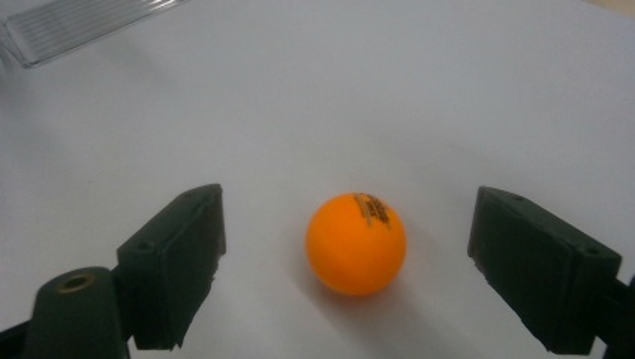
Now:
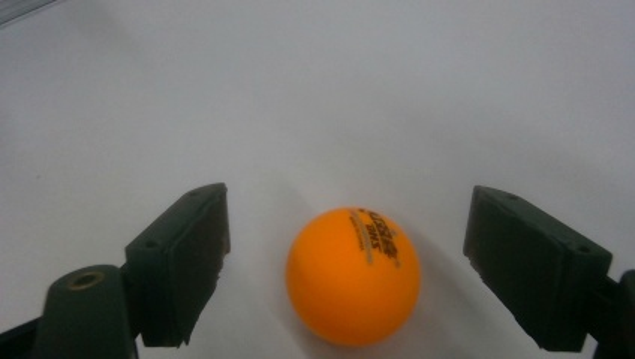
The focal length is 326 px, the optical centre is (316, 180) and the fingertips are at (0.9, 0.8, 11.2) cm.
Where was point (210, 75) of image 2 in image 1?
[229, 99]
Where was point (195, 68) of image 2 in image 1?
[216, 93]
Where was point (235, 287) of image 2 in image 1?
[253, 271]
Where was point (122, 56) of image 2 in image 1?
[153, 84]
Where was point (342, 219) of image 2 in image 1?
[348, 199]
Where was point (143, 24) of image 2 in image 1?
[170, 58]
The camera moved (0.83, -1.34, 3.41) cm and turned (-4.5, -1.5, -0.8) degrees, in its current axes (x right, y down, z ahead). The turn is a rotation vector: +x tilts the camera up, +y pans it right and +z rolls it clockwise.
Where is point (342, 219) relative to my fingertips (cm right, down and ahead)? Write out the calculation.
Same point in image 1: (348, 199)
Lens distortion: small
With the camera's turn undone = (348, 199) rotated by (4.5, 1.5, 0.8) degrees = (356, 174)
Shift in y = 174 − 219 = -45 px
Pixels from centre = 174 − 180 = -6 px
Depth = (focal length × move down − pixels from centre × move ahead) ÷ shift = (326 × (-1.34) − (-6) × 3.41) ÷ (-45) = (-436.84 − (-20.46)) ÷ (-45) = -416.38 ÷ (-45) = 9.3 cm
Right of the camera = (x − centre x) × depth ÷ focal length = (342 − 316) × 9.3 ÷ 326 = 0.7 cm
Down from the camera = (y − centre y) × depth ÷ focal length = (219 − 180) × 9.3 ÷ 326 = 1.1 cm
From the fingertips = (right, down, depth) − fingertips = (0.7, 1.1, 9.3) − (0.9, 0.8, 11.2) = (-0.2, 0.3, -1.9) cm
Would the fingertips close on that exact spot? yes
